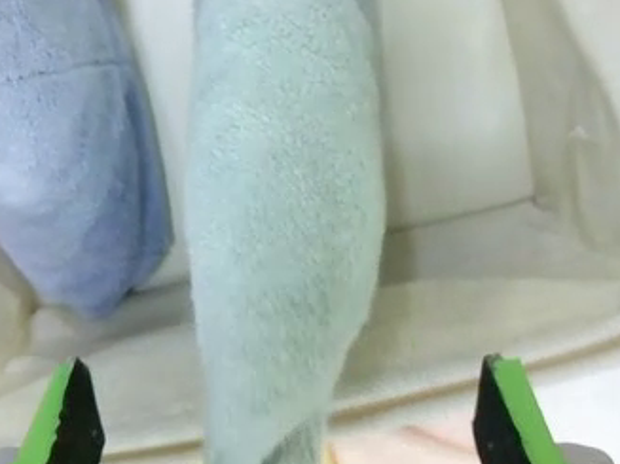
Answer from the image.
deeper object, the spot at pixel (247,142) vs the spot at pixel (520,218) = the spot at pixel (520,218)
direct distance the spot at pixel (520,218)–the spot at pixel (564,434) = 10.0 cm
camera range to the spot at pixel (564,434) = 26.4 cm
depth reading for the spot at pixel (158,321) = 29.0 cm
